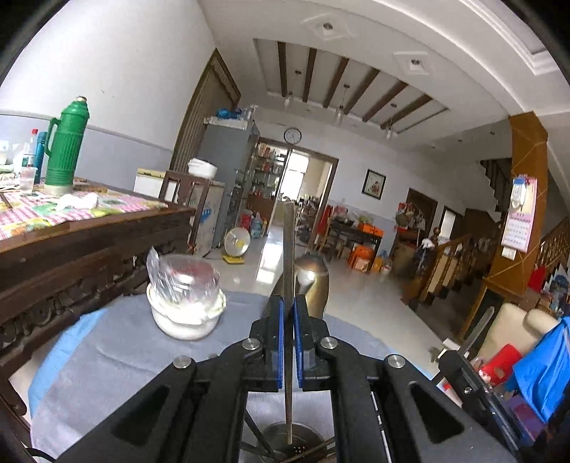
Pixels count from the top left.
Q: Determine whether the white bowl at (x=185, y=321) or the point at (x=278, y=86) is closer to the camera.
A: The white bowl at (x=185, y=321) is nearer the lens.
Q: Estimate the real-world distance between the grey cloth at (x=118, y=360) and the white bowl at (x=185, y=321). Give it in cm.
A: I get 16.5 cm.
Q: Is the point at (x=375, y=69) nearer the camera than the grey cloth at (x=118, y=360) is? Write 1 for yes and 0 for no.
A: 0
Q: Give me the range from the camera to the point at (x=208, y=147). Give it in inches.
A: Approximately 101.8 in.
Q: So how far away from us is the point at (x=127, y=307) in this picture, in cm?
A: I'd estimate 41.3 cm.
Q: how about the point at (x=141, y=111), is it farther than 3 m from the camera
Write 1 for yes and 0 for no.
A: 0
